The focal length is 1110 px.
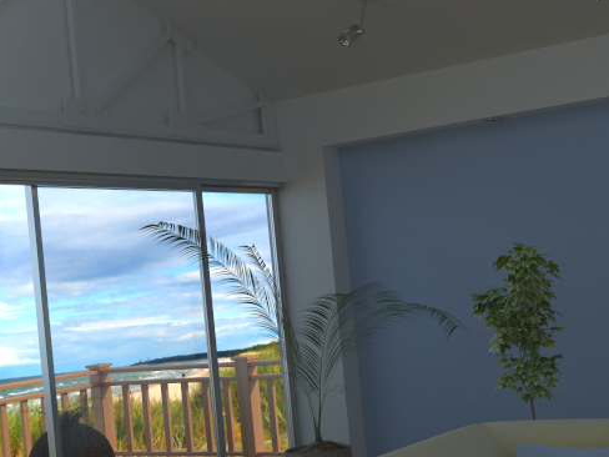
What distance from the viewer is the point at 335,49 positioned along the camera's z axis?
22.4ft

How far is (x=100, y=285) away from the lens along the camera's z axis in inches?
238

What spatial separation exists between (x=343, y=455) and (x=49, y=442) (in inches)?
62.7

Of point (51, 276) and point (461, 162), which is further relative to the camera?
point (461, 162)

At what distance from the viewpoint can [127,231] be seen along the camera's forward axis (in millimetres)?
6285

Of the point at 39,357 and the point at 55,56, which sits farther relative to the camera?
the point at 55,56

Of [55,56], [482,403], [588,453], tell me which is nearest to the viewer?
[588,453]

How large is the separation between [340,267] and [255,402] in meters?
1.06

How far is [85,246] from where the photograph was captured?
5998 mm

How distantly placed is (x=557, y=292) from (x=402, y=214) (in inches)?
46.3

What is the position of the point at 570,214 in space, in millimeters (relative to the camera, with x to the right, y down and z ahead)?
(1607, -86, 6640)

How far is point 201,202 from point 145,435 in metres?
1.48

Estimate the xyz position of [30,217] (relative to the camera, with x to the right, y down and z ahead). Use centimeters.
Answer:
(-140, -5, 570)

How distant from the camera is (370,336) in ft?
24.4

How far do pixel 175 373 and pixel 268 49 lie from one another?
2083mm

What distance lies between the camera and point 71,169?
5878mm

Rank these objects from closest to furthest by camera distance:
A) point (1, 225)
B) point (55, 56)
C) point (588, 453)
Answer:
point (588, 453)
point (1, 225)
point (55, 56)

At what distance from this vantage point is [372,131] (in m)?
7.17

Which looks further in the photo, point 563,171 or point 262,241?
point 262,241

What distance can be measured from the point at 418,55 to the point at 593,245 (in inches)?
61.4

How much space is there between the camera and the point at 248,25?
6.70 m

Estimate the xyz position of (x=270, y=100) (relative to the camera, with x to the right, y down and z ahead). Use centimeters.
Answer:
(-23, -86, 755)

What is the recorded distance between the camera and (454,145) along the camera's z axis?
7.07 metres
